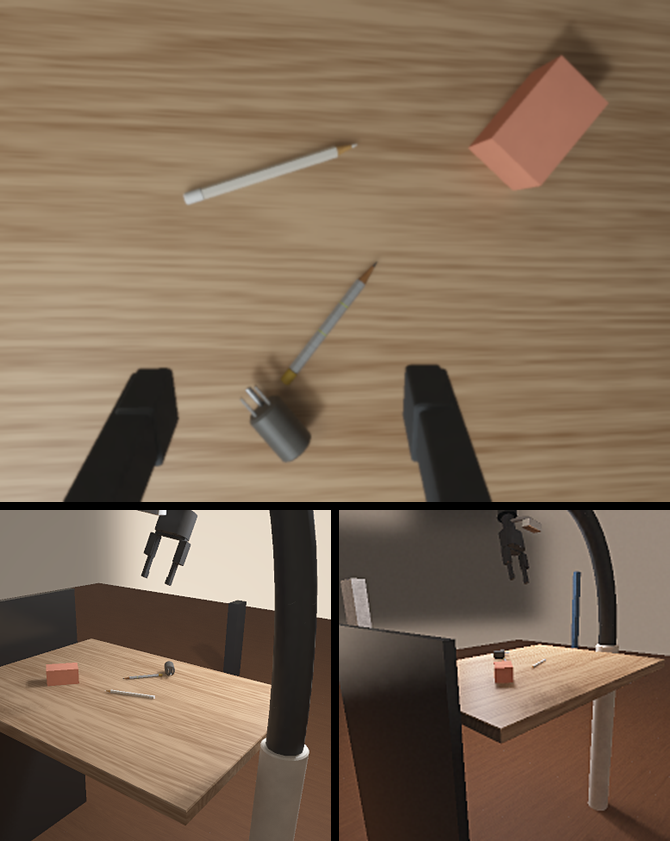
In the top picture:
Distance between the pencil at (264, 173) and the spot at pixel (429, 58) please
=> Approx. 15.7cm
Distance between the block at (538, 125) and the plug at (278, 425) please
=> Approx. 28.3cm
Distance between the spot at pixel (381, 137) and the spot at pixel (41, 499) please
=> Approx. 35.8cm
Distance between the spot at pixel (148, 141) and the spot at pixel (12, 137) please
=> Approx. 9.0cm
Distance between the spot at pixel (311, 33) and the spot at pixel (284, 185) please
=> Approx. 11.6cm
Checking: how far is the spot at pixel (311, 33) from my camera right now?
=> Approx. 42.5cm
